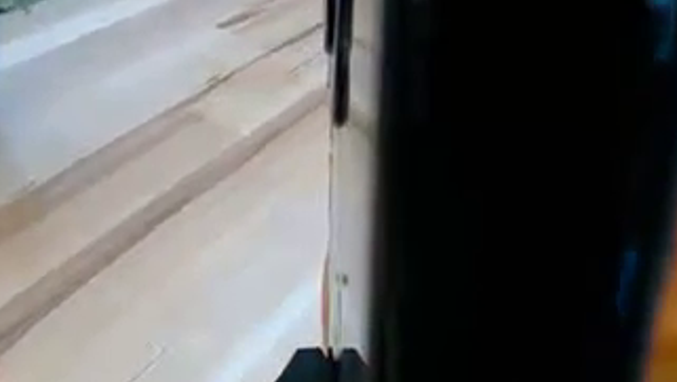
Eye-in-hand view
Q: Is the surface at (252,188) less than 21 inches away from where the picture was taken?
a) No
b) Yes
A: b)
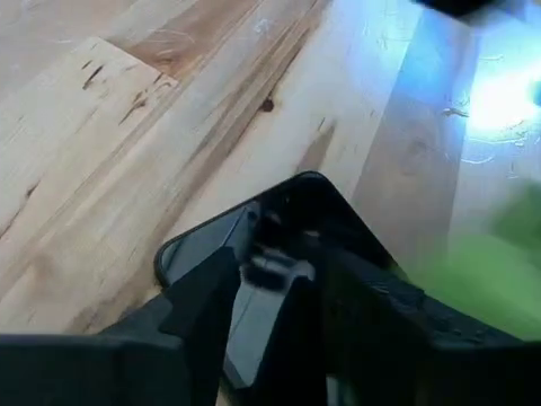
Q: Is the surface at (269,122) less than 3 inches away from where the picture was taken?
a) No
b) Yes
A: a)
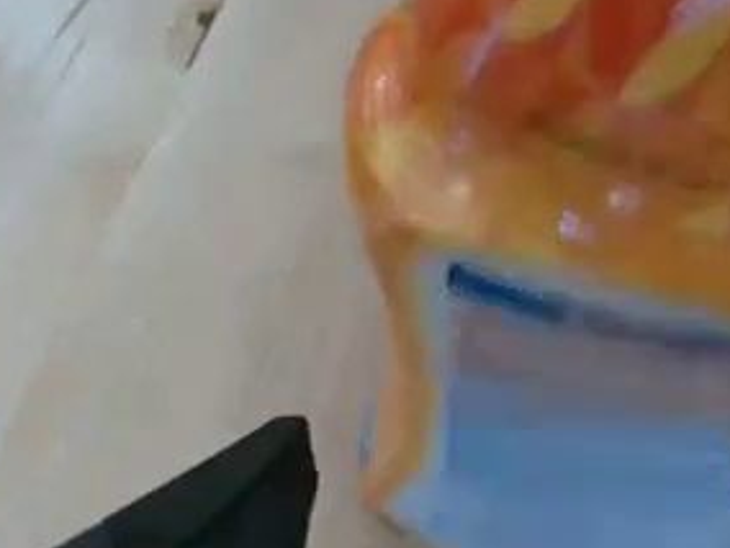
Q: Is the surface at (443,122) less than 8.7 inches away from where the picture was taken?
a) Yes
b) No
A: a)
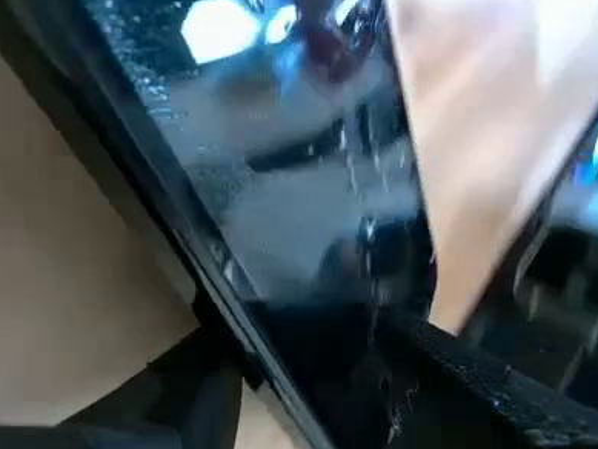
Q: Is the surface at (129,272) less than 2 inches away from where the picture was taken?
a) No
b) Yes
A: a)
